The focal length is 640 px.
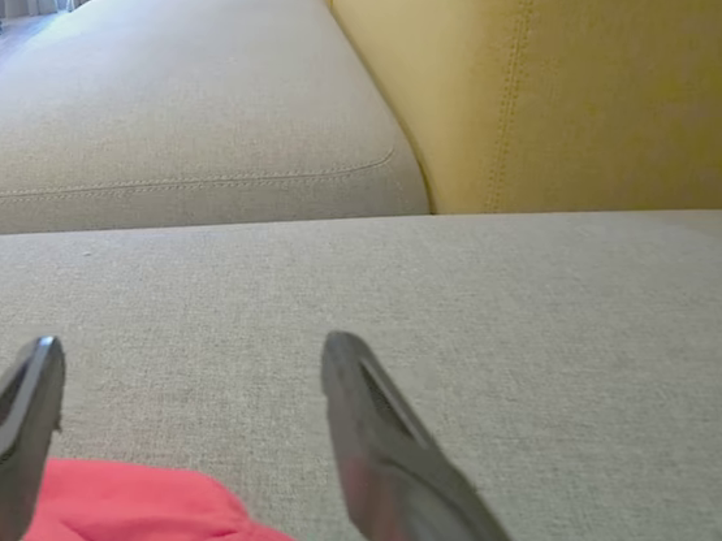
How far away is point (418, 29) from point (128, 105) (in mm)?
308

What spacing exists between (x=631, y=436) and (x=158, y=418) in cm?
17.3

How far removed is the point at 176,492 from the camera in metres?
0.173

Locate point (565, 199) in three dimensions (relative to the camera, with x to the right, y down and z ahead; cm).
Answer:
(15.7, -5.6, 57.8)

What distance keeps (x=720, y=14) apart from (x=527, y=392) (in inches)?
14.53

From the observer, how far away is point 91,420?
0.775ft

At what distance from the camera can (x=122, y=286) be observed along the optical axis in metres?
0.326

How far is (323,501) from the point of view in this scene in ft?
0.712

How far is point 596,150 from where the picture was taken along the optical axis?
0.558 metres

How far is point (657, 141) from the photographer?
1.830 feet

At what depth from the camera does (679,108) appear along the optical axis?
0.545m

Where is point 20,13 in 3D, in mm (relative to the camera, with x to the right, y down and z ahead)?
(-1896, -1485, 3348)

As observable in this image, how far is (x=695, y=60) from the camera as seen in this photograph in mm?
528

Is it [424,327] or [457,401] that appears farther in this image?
[424,327]

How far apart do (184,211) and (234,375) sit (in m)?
0.339

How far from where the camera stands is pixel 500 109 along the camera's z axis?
554mm

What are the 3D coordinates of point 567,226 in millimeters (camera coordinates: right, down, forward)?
(117, -25, 425)

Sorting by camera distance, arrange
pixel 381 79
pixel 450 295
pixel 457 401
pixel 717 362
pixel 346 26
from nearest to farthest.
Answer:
1. pixel 457 401
2. pixel 717 362
3. pixel 450 295
4. pixel 381 79
5. pixel 346 26

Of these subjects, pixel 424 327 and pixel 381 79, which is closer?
pixel 424 327

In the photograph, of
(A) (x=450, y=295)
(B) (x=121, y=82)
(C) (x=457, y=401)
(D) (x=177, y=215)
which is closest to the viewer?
(C) (x=457, y=401)

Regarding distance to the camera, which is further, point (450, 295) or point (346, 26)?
point (346, 26)

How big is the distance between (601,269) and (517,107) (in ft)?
0.717

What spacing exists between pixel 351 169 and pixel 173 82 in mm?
263
